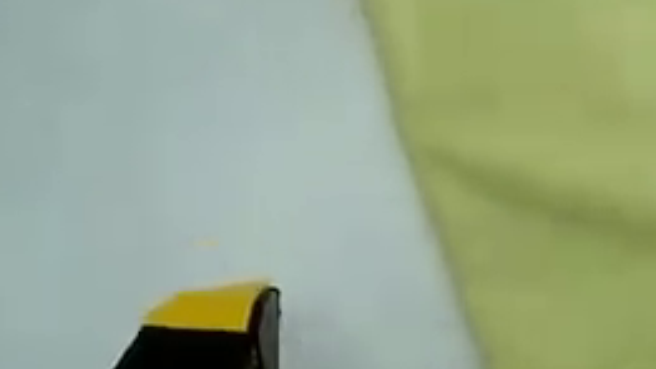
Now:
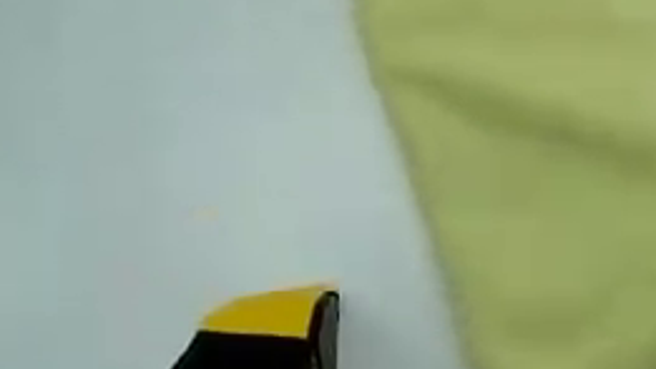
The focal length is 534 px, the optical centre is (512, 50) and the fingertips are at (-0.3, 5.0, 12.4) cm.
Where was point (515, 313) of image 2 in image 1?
out of view
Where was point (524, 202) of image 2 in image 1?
[542, 274]
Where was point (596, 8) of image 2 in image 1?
[609, 88]
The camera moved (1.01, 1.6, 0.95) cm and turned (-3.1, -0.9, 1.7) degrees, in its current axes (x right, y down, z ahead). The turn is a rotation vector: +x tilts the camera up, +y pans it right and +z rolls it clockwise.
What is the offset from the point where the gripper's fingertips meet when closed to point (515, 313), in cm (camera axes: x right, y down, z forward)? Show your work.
Match in image 1: out of view, so can't triangulate
Estimated depth ≈ 12.3 cm
Right of the camera ≈ 0.1 cm
Down from the camera ≈ 6.6 cm
From the fingertips = (right, down, depth) - fingertips = (0.1, 6.6, 12.3) - (-0.3, 5.0, 12.4) = (0.4, 1.6, -0.1) cm
If I closed now, would that point be between the fingertips? maybe
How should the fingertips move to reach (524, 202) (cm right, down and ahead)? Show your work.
Match in image 1: (542, 274)
Lens distortion: too large to triangulate
Estimated depth ≈ 13.8 cm
Right of the camera = (x - centre x) * depth / focal length = (524 - 512) * 13.8 / 534 = 0.3 cm
Down from the camera = (y - centre y) * depth / focal length = (202 - 50) * 13.8 / 534 = 3.9 cm
From the fingertips = (right, down, depth) - fingertips = (0.3, 3.9, 13.8) - (-0.3, 5.0, 12.4) = (0.6, -1.1, 1.4) cm
If I closed now, would that point be between the fingertips? maybe
